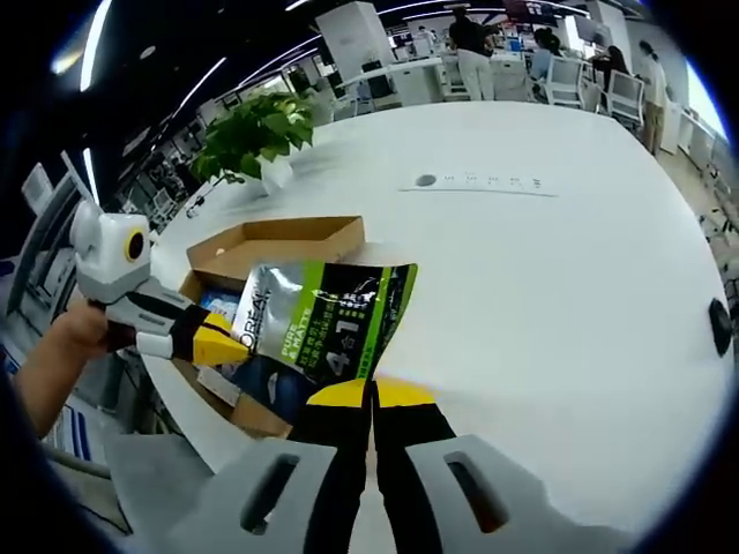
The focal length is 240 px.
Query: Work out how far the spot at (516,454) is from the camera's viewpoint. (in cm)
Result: 15 cm
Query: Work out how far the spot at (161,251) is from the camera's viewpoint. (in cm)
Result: 91 cm
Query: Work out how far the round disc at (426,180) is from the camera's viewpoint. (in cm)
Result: 43 cm
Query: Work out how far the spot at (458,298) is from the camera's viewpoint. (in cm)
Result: 27 cm
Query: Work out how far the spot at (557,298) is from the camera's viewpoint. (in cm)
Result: 22 cm
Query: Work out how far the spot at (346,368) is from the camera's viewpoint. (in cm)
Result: 13 cm
